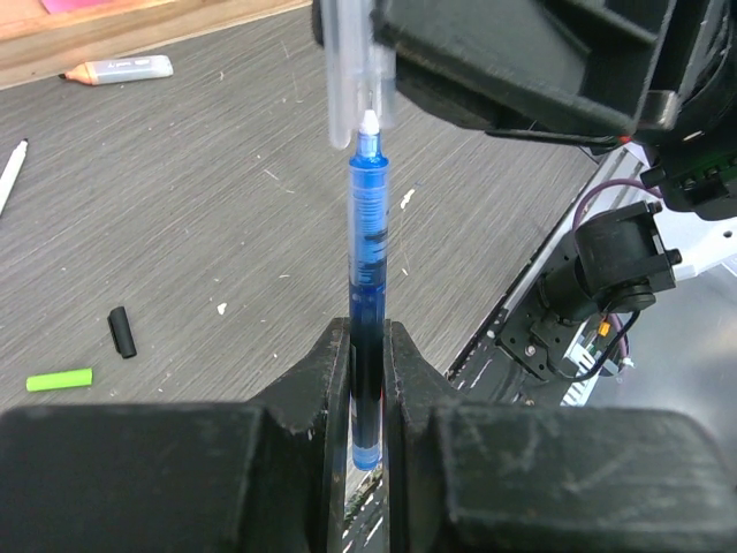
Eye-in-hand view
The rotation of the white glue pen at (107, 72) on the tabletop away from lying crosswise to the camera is 27°.
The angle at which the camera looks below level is 61°.
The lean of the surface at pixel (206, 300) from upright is 90°.
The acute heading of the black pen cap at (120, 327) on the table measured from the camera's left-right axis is 65°.
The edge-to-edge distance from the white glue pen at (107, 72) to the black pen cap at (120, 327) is 23.6 centimetres.
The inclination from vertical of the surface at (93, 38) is 4°.
